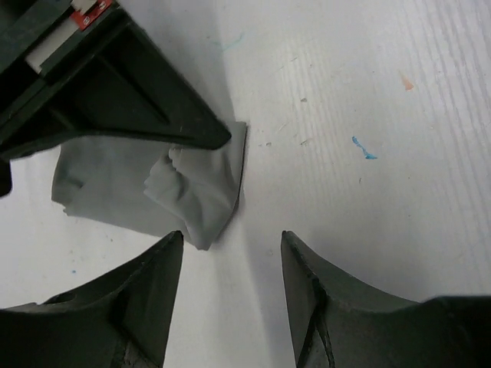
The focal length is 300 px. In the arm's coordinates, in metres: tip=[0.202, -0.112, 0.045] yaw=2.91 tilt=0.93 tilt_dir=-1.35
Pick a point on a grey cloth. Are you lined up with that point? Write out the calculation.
Grey cloth: at (154, 188)
Where the gripper would land if lowered straight down: (267, 225)
Gap right in the image ~ -0.080 m
Gap up in the image ~ 0.021 m
Image right, in the arm's axes = (cos(yaw), sin(yaw)) = (cos(2.91), sin(2.91)) = (-0.973, 0.230)
Image up, in the arm's axes = (-sin(yaw), cos(yaw)) = (-0.230, -0.973)
Move = gap right * image right + gap up * image up = -0.080 * (-0.973, 0.230) + 0.021 * (-0.230, -0.973) = (0.073, -0.039) m
Goal = tip + move = (0.202, -0.112) + (0.073, -0.039) = (0.275, -0.151) m
Length of the move = sqrt(0.073**2 + (-0.039)**2) = 0.083 m
Lined up (within 0.02 m)? 0.083 >= 0.02, so no
